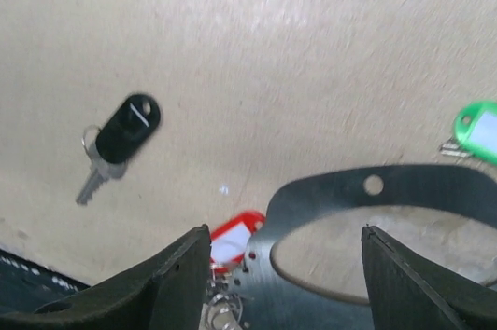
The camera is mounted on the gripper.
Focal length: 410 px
### Pushing a blind up over this picture from the bottom, which disappears first: the light black-headed key at (134, 122) or the red tag at (230, 237)? Answer in JSON.
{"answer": "the red tag"}

### If a cursor that belongs on the light black-headed key at (134, 122) sat on the red tag at (230, 237) instead, which way would it be off, left or right? Answer in JSON.
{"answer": "right"}

### If a curtain were drawn across the photo starting from the right edge, would the light black-headed key at (134, 122) be hidden before the centre is? Answer in JSON.
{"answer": "no"}

